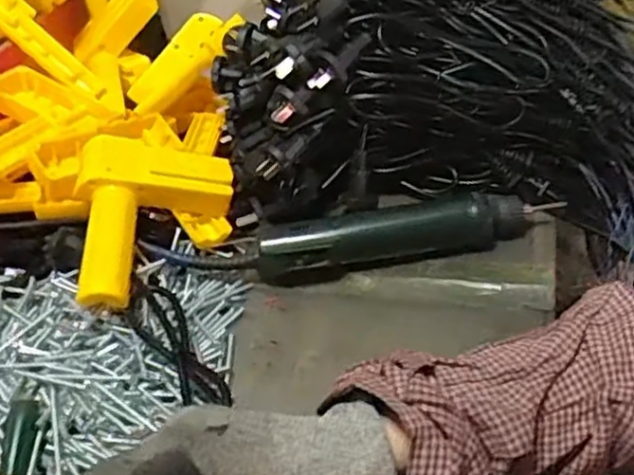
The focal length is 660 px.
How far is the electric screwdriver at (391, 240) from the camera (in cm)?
53.2
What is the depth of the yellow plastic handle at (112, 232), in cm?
49.4
